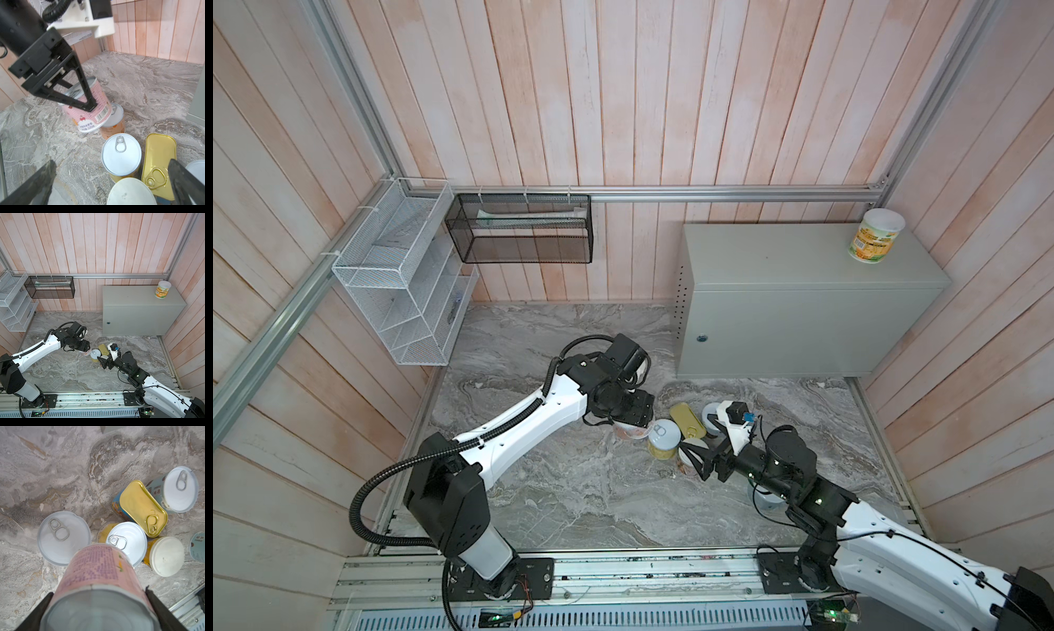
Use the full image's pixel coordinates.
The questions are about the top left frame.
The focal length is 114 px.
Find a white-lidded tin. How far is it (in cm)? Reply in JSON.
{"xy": [129, 192], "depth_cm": 15.7}
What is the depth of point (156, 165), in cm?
19.7
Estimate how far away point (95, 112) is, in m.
0.180
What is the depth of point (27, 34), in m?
0.128
